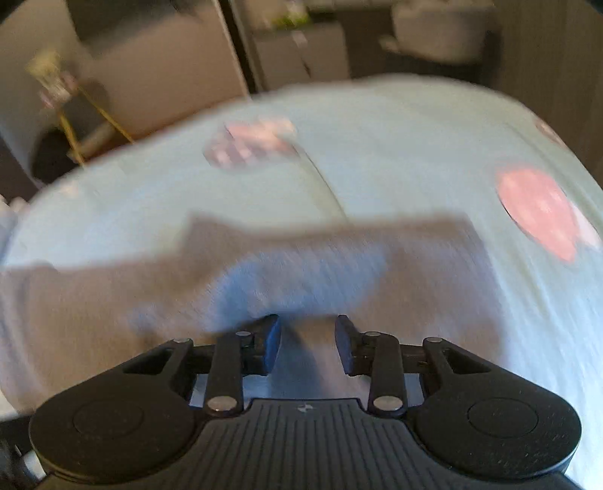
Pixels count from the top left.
range to the blurred pants located at x=113, y=301 (centimetres): 21.4
farther from viewpoint the spot at x=466, y=192 vs the spot at x=172, y=237: spot at x=172, y=237
lens-to-spot at x=408, y=255 distance (centimetres): 20.2
the blurred pants located at x=113, y=301 ↔ the spot at x=193, y=45 distance (centimetres): 172.1
range the spot at x=408, y=255 to the spot at x=466, y=192 (centimetres): 11.0
the spot at x=301, y=393 distance to camera (centimetres): 14.7
